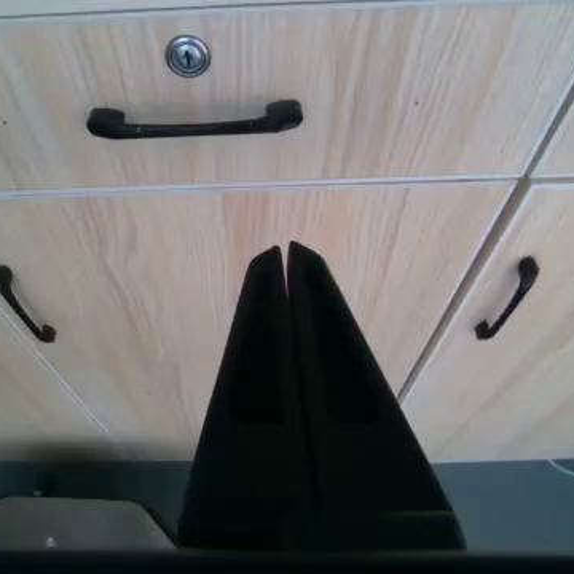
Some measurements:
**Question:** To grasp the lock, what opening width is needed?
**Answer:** 1.0 in

